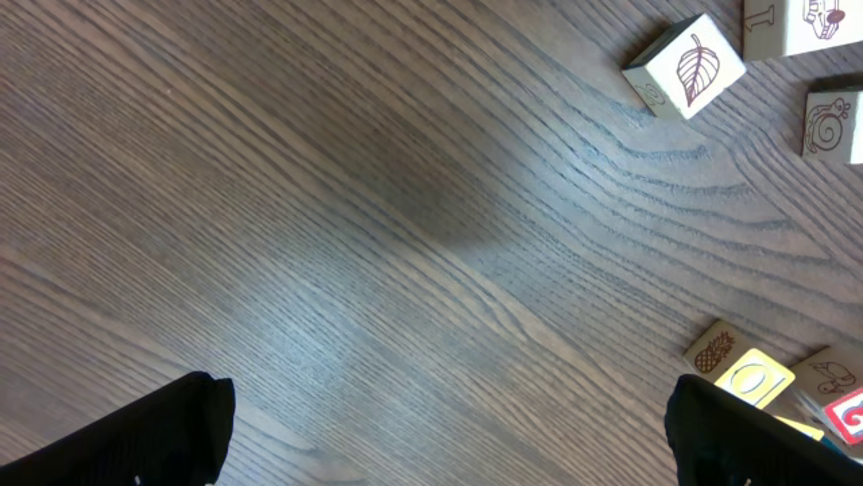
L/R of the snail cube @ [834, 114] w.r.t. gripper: right
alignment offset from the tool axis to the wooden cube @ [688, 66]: 10.5cm right, then 5.9cm up
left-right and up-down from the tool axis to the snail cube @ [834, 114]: 17.5cm right, then 4.0cm up
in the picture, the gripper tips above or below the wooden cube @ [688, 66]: below
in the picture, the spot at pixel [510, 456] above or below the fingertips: below
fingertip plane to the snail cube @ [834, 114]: 12.5cm
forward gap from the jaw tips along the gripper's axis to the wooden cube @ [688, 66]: 12.0cm
